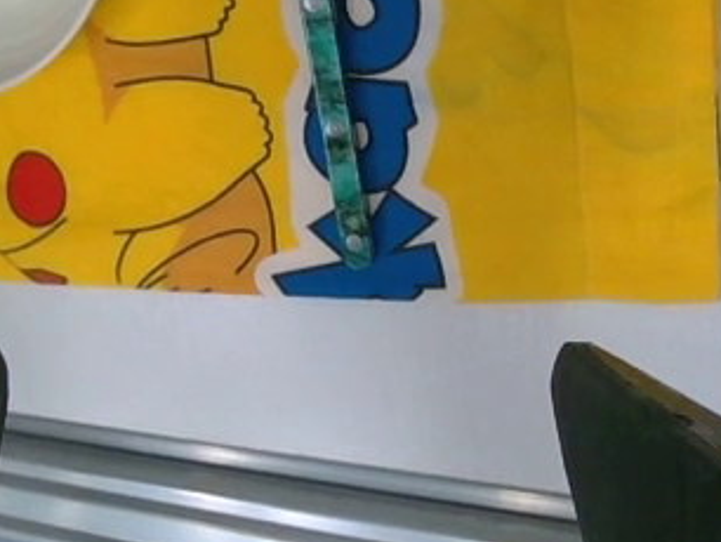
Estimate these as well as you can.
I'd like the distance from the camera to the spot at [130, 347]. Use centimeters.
43.2 cm

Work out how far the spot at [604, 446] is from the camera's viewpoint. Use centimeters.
13.0 cm

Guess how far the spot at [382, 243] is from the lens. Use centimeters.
36.2 cm

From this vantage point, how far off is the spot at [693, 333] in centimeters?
33.5 cm

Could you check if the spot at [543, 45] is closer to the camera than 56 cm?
yes

